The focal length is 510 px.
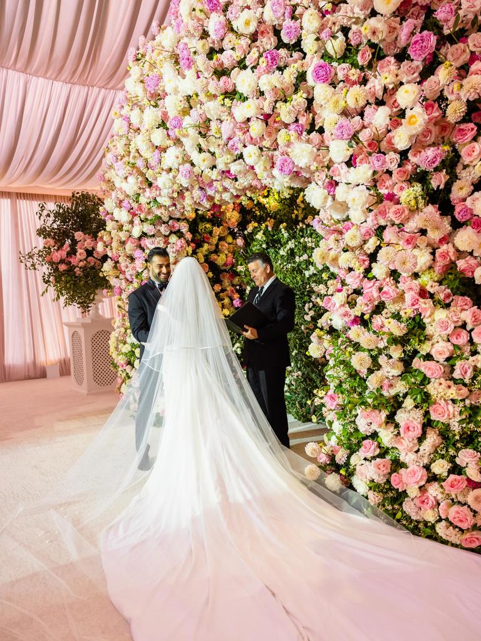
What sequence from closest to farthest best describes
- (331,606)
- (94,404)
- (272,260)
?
(331,606)
(272,260)
(94,404)

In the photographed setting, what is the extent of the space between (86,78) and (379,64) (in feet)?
15.3

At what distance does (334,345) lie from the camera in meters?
2.82

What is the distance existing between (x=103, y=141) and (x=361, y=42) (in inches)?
211

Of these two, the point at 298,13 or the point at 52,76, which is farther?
the point at 52,76

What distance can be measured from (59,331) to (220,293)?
472cm

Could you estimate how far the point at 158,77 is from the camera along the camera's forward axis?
358 centimetres

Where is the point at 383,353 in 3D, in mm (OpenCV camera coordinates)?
(707, 165, 2520)

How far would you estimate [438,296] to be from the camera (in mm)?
2281

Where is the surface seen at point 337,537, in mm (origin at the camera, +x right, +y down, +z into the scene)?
(441, 989, 2324)

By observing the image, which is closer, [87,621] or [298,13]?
[87,621]

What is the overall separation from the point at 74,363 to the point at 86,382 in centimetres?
54

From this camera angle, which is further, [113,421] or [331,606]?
[113,421]

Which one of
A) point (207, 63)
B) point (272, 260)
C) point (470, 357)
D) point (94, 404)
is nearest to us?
point (470, 357)

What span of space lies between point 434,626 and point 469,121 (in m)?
1.97

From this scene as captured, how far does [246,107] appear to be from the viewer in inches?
105

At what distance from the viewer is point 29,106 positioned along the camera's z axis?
235 inches

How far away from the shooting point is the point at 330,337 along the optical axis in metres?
3.01

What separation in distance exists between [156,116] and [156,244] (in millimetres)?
1179

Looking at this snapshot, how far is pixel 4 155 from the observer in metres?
6.52

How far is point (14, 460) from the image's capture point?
168 inches

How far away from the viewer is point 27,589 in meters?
2.25

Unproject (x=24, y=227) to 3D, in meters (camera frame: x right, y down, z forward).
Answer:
(-3.54, -1.53, 8.38)
